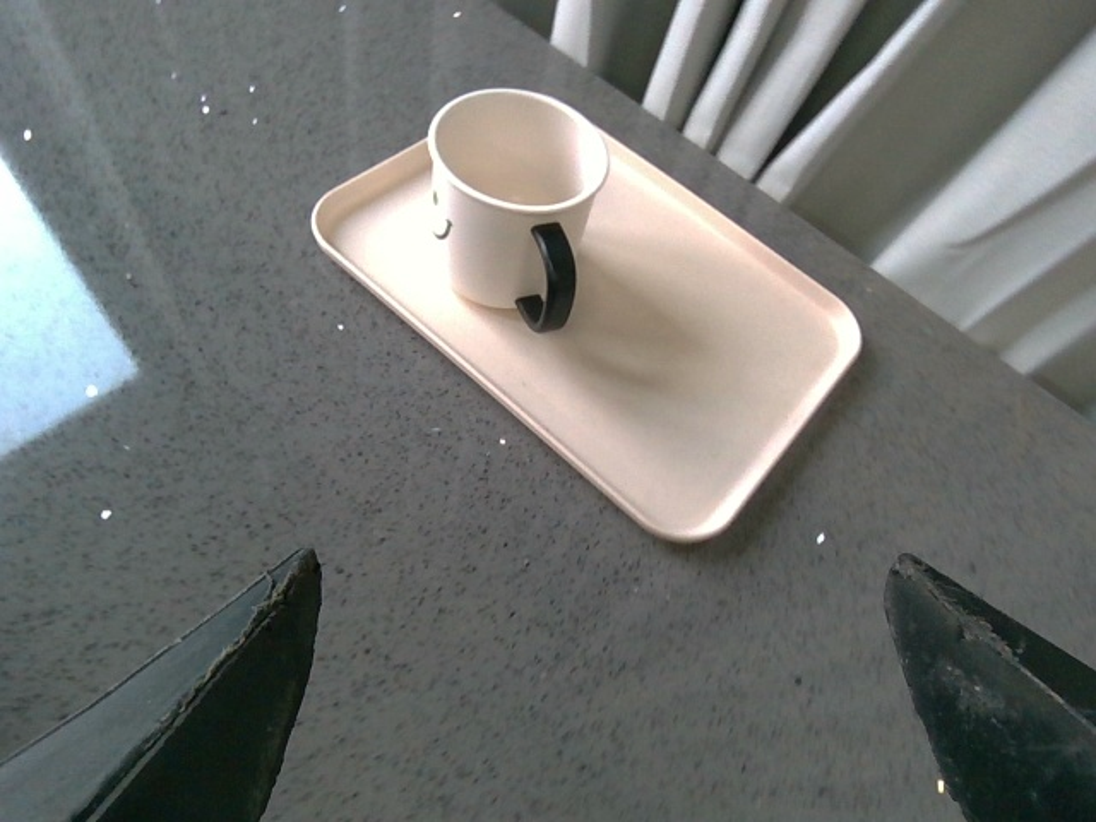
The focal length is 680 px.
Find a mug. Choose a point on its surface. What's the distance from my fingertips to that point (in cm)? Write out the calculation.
Where the fingertips would meet: pixel (602, 572), depth ≈ 10.0 cm
Mug: pixel (519, 172), depth ≈ 35.4 cm
Ahead = object depth − fingertip depth = 35.4 − 10.0 = 25.4 cm
Right of the fingertips ≈ -2.3 cm
Down from the fingertips ≈ -15.1 cm
Distance = √(ahead² + right² + down²) = √(25.4² + (-2.3)² + (-15.1)²) = 29.6 cm
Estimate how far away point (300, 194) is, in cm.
36.9
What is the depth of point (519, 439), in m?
0.330
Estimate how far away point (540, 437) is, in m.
0.332
